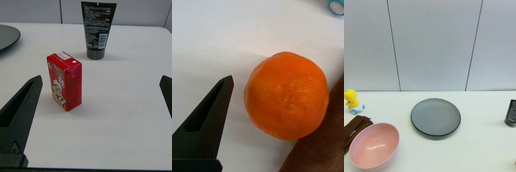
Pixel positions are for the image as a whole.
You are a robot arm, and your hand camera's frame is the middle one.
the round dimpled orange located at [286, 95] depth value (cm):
11
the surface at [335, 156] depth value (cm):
15
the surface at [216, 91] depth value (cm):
11
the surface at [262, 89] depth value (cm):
12
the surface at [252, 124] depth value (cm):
19
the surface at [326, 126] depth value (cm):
15
